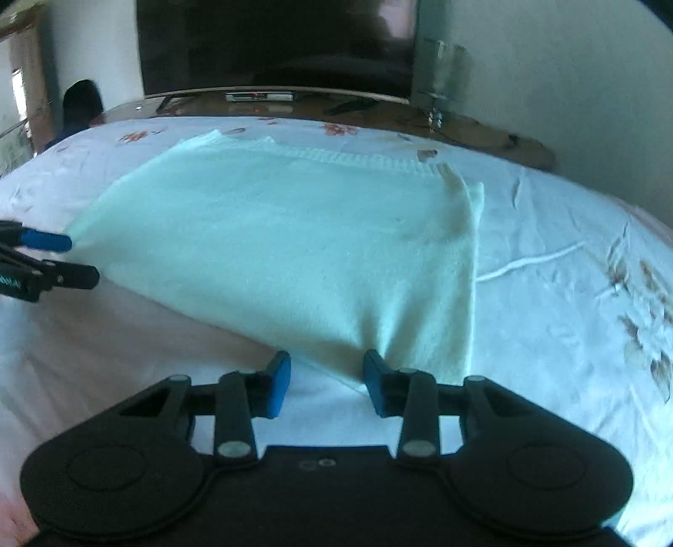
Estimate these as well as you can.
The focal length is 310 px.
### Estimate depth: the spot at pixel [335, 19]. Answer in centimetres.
67.7 cm.

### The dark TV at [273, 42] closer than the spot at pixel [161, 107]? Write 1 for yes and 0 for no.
1

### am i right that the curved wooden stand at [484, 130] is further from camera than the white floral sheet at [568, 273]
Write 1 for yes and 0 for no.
1

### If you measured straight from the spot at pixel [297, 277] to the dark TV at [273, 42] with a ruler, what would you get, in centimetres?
100.3 cm.

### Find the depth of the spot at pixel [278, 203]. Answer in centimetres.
28.0 cm.

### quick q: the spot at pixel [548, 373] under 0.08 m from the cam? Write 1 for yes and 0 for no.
0

